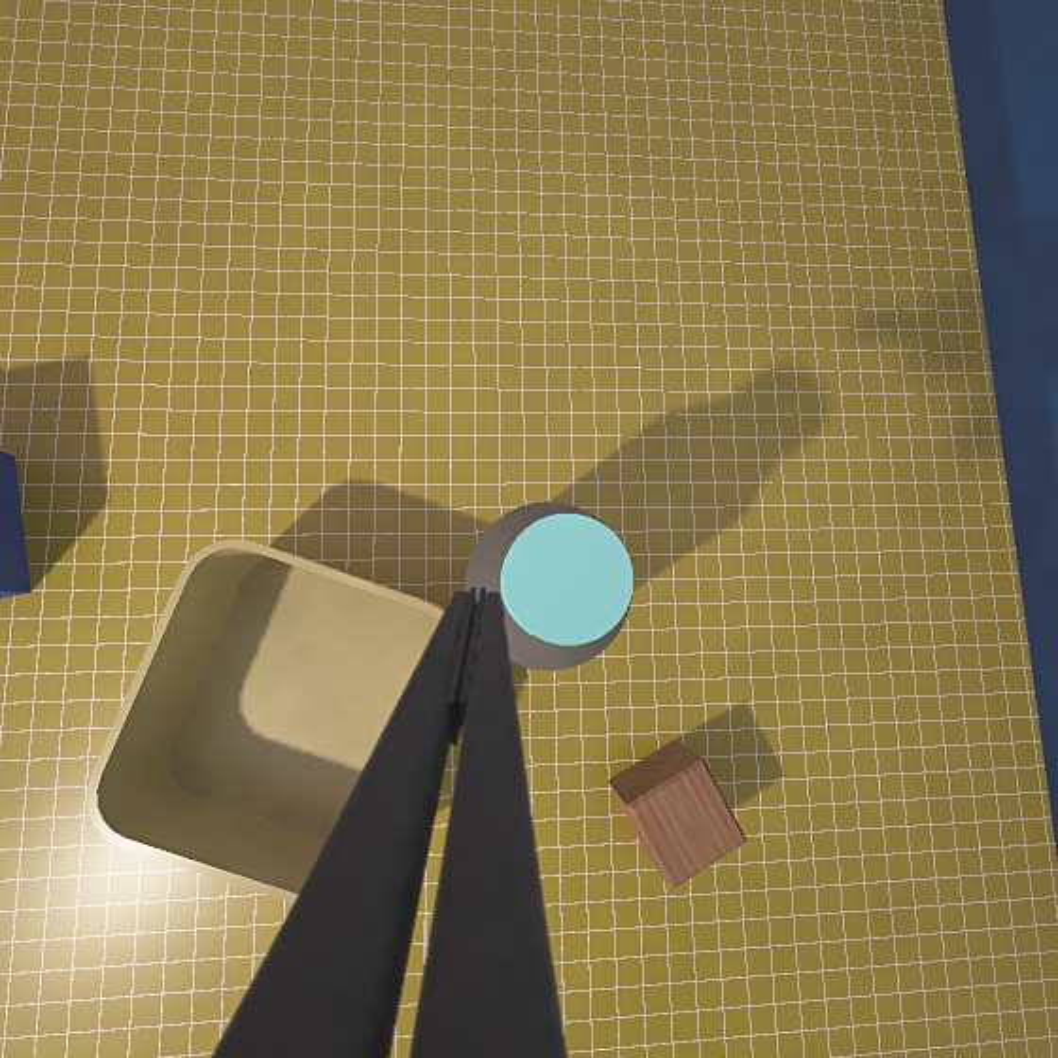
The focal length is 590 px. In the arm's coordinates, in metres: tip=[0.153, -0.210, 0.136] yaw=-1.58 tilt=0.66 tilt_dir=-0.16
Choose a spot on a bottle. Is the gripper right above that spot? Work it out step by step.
Bottle: at (554, 582)
Where the gripper would land, going straight down: (478, 608)
Offset right in the picture: about 0.017 m
Offset up in the picture: about 0.006 m
Picture right, in the arm's axes = (cos(yaw), sin(yaw)) = (cos(-1.58), sin(-1.58)) = (-0.009, -1.000)
Picture up, in the arm's axes = (-sin(yaw), cos(yaw)) = (1.000, -0.009)
Move = offset right * picture right + offset up * picture up = 0.017 * (-0.009, -1.000) + 0.006 * (1.000, -0.009) = (0.006, -0.017) m
Goal = tip + move = (0.153, -0.210) + (0.006, -0.017) = (0.159, -0.227) m
Distance to move = sqrt(0.006^2 + (-0.017)^2) = 0.018 m
Lined up (within 0.02 m)? 0.018 < 0.02, so yes
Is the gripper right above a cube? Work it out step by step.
Cube: at (677, 813)
Where the gripper would land, going straight down: (478, 608)
Offset right in the picture: about 0.073 m
Offset up in the picture: about -0.070 m
Picture right, in the arm's axes = (cos(yaw), sin(yaw)) = (cos(-1.58), sin(-1.58)) = (-0.009, -1.000)
Picture up, in the arm's axes = (-sin(yaw), cos(yaw)) = (1.000, -0.009)
Move = offset right * picture right + offset up * picture up = 0.073 * (-0.009, -1.000) + (-0.070) * (1.000, -0.009) = (-0.071, -0.072) m
Goal = tip + move = (0.153, -0.210) + (-0.071, -0.072) = (0.082, -0.282) m
Distance to move = sqrt((-0.071)^2 + (-0.072)^2) = 0.101 m
Lined up (within 0.02 m)? 0.101 >= 0.02, so no
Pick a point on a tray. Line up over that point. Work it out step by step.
Tray: at (254, 715)
Where the gripper would land, going straight down: (478, 608)
Offset right in the picture: about -0.085 m
Offset up in the picture: about -0.042 m
Picture right, in the arm's axes = (cos(yaw), sin(yaw)) = (cos(-1.58), sin(-1.58)) = (-0.009, -1.000)
Picture up, in the arm's axes = (-sin(yaw), cos(yaw)) = (1.000, -0.009)
Move = offset right * picture right + offset up * picture up = -0.085 * (-0.009, -1.000) + (-0.042) * (1.000, -0.009) = (-0.041, 0.085) m
Goal = tip + move = (0.153, -0.210) + (-0.041, 0.085) = (0.112, -0.125) m
Distance to move = sqrt((-0.041)^2 + 0.085^2) = 0.094 m
Already lined up (within 0.02 m)? 0.094 >= 0.02, so no
